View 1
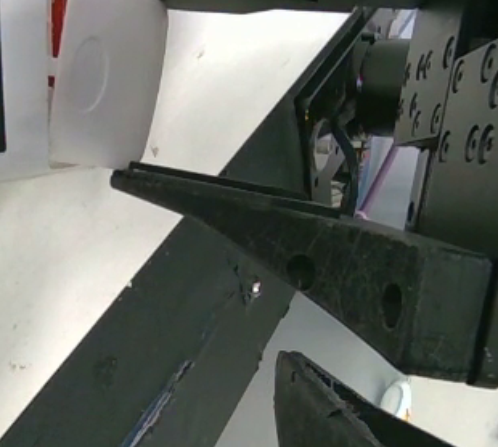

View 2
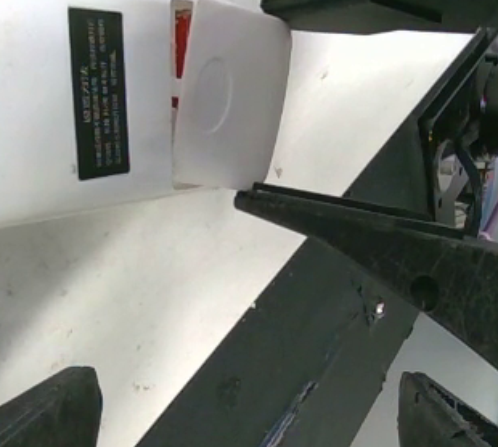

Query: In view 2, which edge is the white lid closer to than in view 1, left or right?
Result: Right.
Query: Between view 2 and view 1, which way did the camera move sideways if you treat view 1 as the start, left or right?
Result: Left.
